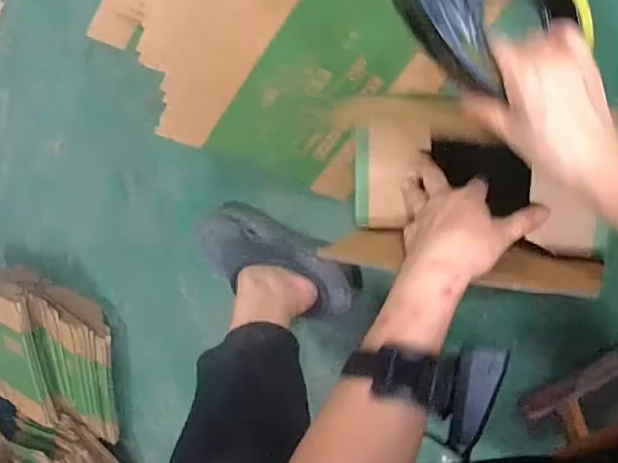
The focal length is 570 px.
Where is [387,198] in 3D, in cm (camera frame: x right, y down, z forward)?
(7.2, -3.0, 51.1)

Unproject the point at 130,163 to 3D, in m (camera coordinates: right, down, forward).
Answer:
(-0.320, -0.114, 0.970)

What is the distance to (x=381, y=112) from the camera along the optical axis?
1.625 ft

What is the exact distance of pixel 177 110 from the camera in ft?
1.943

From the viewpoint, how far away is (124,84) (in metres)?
0.939

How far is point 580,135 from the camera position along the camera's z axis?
305 millimetres

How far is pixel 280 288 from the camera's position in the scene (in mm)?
727

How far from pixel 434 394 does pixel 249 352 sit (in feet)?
1.087

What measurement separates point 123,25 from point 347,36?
0.273m

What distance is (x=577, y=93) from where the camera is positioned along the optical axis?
0.308 m

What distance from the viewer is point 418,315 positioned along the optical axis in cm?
35.0

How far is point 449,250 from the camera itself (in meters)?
0.365

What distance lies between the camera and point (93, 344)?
1.045 metres

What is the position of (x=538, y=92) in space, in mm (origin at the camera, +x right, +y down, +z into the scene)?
(138, -82, 312)
